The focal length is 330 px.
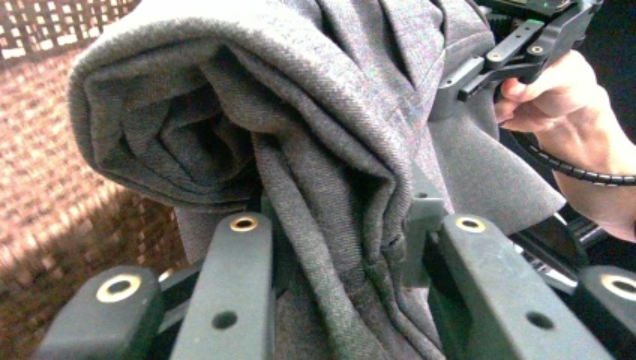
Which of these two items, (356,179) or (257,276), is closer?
(257,276)

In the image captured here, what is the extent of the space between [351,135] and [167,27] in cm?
4.2

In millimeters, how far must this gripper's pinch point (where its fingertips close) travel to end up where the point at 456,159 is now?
106

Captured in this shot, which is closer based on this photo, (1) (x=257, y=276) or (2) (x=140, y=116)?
(1) (x=257, y=276)

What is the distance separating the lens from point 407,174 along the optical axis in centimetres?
7.4

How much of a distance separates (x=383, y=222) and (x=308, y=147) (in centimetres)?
2.7

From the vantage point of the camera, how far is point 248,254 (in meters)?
0.07

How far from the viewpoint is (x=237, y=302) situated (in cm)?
5.5

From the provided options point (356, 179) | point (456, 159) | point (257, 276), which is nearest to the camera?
point (257, 276)

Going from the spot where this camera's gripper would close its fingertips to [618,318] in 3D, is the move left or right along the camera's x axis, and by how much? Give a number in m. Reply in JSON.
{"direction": "right", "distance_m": 0.039}

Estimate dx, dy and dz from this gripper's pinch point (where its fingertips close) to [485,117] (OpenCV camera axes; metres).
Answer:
(0.093, -0.040, 0.088)

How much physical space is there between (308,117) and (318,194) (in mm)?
20

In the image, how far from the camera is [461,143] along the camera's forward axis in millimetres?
189

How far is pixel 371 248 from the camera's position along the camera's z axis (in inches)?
3.34

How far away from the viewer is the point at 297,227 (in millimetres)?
78

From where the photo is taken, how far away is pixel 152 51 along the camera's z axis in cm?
6.7

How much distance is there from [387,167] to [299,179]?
21 millimetres

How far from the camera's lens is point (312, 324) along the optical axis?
0.285ft

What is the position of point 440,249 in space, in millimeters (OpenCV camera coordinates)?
(28, 16, 75)

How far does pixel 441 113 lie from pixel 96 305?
0.591 feet

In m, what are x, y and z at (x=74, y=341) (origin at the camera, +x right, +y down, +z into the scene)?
(-0.036, 0.024, 0.048)

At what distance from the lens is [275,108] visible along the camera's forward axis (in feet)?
0.24

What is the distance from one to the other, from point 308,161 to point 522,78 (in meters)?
0.18

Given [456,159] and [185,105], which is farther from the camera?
[456,159]

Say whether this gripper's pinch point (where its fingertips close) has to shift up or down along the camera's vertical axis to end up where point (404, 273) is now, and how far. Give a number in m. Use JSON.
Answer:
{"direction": "down", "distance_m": 0.024}

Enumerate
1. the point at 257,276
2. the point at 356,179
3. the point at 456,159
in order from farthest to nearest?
the point at 456,159 → the point at 356,179 → the point at 257,276

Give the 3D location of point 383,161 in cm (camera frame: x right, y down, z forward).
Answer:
(1.5, -0.4, 7.3)
